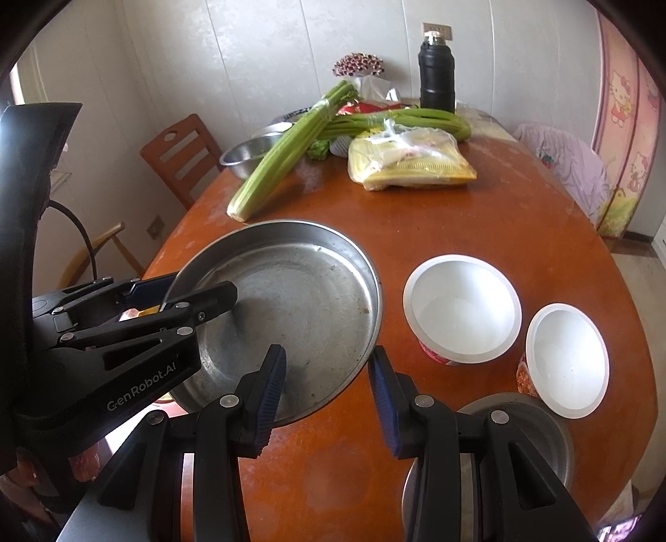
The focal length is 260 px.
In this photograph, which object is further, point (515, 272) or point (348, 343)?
point (515, 272)

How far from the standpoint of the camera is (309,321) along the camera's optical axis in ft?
0.482

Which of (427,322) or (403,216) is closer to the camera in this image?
(427,322)

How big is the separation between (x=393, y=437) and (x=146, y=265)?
1324 mm

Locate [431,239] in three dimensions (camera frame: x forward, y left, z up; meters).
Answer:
(0.316, -0.136, 0.060)

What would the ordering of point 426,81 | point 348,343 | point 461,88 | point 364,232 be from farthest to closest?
point 461,88
point 426,81
point 364,232
point 348,343

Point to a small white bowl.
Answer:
[566,359]

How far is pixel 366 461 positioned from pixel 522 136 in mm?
1291

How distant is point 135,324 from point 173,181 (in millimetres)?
1068

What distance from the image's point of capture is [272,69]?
794mm

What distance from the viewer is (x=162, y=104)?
0.876 metres

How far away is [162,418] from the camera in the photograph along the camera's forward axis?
0.206ft

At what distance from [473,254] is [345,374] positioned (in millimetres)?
255

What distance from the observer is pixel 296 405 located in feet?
0.396

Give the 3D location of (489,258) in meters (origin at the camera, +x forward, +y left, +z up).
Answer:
(0.281, -0.205, 0.034)

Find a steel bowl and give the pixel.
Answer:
(520, 421)

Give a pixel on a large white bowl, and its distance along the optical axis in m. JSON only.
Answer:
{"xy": [462, 309], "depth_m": 0.240}

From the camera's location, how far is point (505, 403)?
0.143 meters

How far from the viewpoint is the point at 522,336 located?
0.694 ft

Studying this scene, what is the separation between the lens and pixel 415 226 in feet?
1.104
